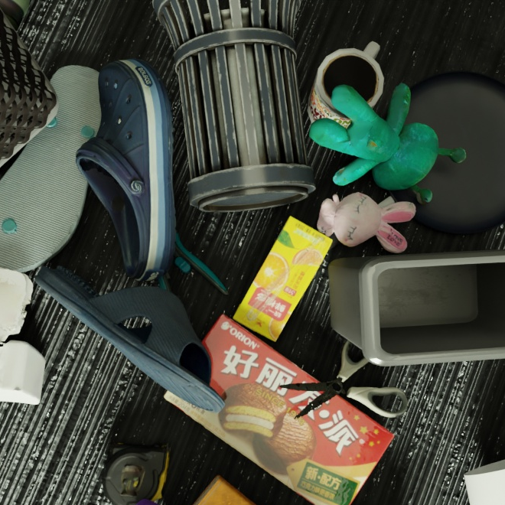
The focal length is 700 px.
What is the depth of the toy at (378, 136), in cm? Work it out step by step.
Edge pixels: (309, 129), (466, 156)
True size ≈ 17.5 cm
Size in pixels = √((466 − 309)² + (156 − 129)²) = 159 px
Distance = focal length × true size / size in pixels = 700 × 17.5 / 159 = 77.0 cm
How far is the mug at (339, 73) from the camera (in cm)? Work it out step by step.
Edge pixels: (345, 48), (345, 127)
True size ≈ 9.2 cm
Size in pixels = 127 − 48 = 79 px
Distance = focal length × true size / size in pixels = 700 × 9.2 / 79 = 81.5 cm
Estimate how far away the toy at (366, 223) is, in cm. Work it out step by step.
Edge pixels: (321, 203), (411, 219)
True size ≈ 10.5 cm
Size in pixels = √((411 − 321)² + (219 − 203)²) = 91 px
Distance = focal length × true size / size in pixels = 700 × 10.5 / 91 = 80.8 cm
